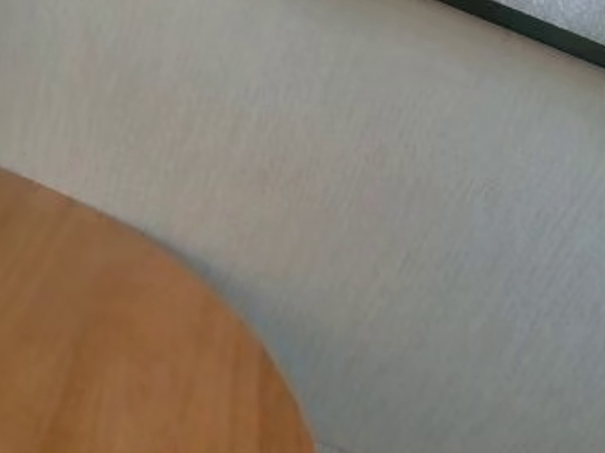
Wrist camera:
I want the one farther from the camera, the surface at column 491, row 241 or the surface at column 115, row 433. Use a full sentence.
Given the surface at column 491, row 241 and the surface at column 115, row 433, the farther one from the lens is the surface at column 491, row 241.
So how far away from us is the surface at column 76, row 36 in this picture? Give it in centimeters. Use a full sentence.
Along the camera's viewing axis, the surface at column 76, row 36 is 55 centimeters out.
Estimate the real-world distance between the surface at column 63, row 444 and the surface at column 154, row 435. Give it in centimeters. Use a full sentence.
Taking depth into account, the surface at column 63, row 444 and the surface at column 154, row 435 are 5 centimeters apart.
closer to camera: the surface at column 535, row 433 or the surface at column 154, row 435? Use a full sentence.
Between the surface at column 535, row 433 and the surface at column 154, row 435, the one more in the foreground is the surface at column 154, row 435.
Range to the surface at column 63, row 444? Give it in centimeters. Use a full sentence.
The picture puts the surface at column 63, row 444 at a depth of 34 centimeters.
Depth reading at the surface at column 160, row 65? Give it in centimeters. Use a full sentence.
Along the camera's viewing axis, the surface at column 160, row 65 is 54 centimeters out.
